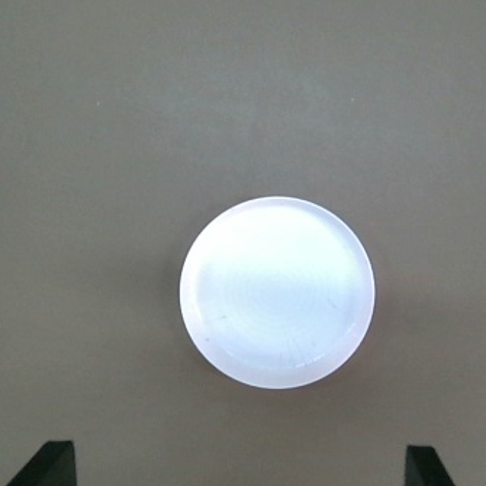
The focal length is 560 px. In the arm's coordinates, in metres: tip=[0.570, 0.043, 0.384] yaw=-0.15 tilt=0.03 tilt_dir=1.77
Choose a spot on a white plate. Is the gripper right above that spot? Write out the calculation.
White plate: at (276, 289)
Where the gripper would land: (271, 282)
Offset right in the image ~ 0.004 m
Offset up in the image ~ -0.007 m
Image right, in the arm's axes = (cos(yaw), sin(yaw)) = (cos(-0.15), sin(-0.15)) = (0.989, -0.149)
Image up, in the arm's axes = (-sin(yaw), cos(yaw)) = (0.149, 0.989)
Move = offset right * image right + offset up * image up = 0.004 * (0.989, -0.149) + (-0.007) * (0.149, 0.989) = (0.003, -0.008) m
Target = tip + move = (0.570, 0.043) + (0.003, -0.008) = (0.573, 0.035) m
Length of the move = sqrt(0.003**2 + (-0.008)**2) = 0.009 m
Lined up (within 0.02 m)? 0.009 < 0.02, so yes
